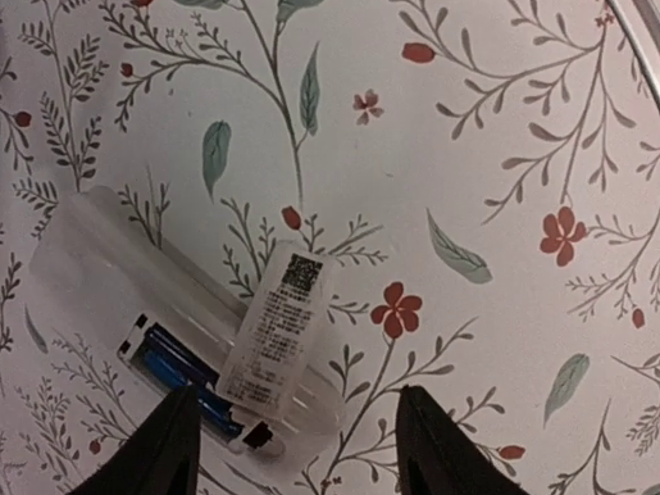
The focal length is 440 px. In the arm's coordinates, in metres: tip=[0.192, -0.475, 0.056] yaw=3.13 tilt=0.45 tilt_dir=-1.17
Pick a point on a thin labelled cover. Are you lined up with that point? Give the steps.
Thin labelled cover: pixel (282, 326)
Going straight down, the gripper lands at: (328, 332)
Gap right in the picture ≈ -0.013 m
Gap up in the picture ≈ 0.007 m
Picture right, in the arm's axes = (cos(yaw), sin(yaw)) = (cos(3.13), sin(3.13)) = (-1.000, 0.012)
Picture up, in the arm's axes = (-sin(yaw), cos(yaw)) = (-0.012, -1.000)
Move = gap right × picture right + gap up × picture up = -0.013 × (-1.000, 0.012) + 0.007 × (-0.012, -1.000) = (0.013, -0.007) m
New position = tip + move = (0.192, -0.475) + (0.013, -0.007) = (0.205, -0.482) m
Distance to move = √(0.013² + (-0.007)²) = 0.015 m
Lined up (within 0.02 m)? 0.015 < 0.02, so yes
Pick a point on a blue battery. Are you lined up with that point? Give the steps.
Blue battery: pixel (183, 364)
Going straight down, the gripper lands at: (328, 332)
Gap right in the picture ≈ -0.046 m
Gap up in the picture ≈ -0.009 m
Picture right, in the arm's axes = (cos(yaw), sin(yaw)) = (cos(3.13), sin(3.13)) = (-1.000, 0.012)
Picture up, in the arm's axes = (-sin(yaw), cos(yaw)) = (-0.012, -1.000)
Move = gap right × picture right + gap up × picture up = -0.046 × (-1.000, 0.012) + (-0.009) × (-0.012, -1.000) = (0.046, 0.008) m
New position = tip + move = (0.192, -0.475) + (0.046, 0.008) = (0.238, -0.467) m
Distance to move = √(0.046² + 0.008²) = 0.047 m
Lined up (within 0.02 m)? 0.047 ≥ 0.02, so no
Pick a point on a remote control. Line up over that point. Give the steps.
Remote control: pixel (135, 275)
Going straight down, the gripper lands at: (328, 332)
Gap right in the picture ≈ -0.063 m
Gap up in the picture ≈ 0.020 m
Picture right, in the arm's axes = (cos(yaw), sin(yaw)) = (cos(3.13), sin(3.13)) = (-1.000, 0.012)
Picture up, in the arm's axes = (-sin(yaw), cos(yaw)) = (-0.012, -1.000)
Move = gap right × picture right + gap up × picture up = -0.063 × (-1.000, 0.012) + 0.020 × (-0.012, -1.000) = (0.063, -0.021) m
New position = tip + move = (0.192, -0.475) + (0.063, -0.021) = (0.255, -0.496) m
Distance to move = √(0.063² + (-0.021)²) = 0.066 m
Already lined up (within 0.02 m)? 0.066 ≥ 0.02, so no
